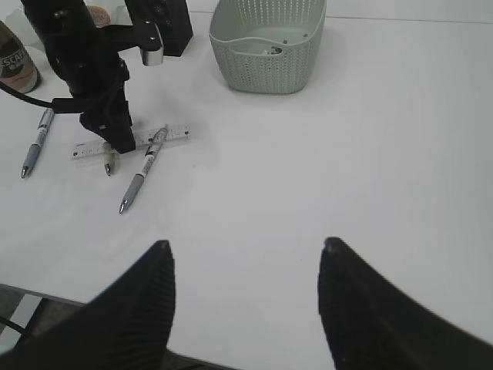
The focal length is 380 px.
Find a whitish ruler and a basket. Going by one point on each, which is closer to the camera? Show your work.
Whitish ruler: pixel (177, 131), depth ≈ 52.6 cm
Basket: pixel (249, 31), depth ≈ 67.1 cm
Comparison: 52.6 < 67.1
Closer: whitish ruler
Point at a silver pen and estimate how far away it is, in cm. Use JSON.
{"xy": [159, 136], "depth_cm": 52.2}
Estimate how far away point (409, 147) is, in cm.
47.7
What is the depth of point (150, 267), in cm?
9.7
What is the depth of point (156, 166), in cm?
49.7
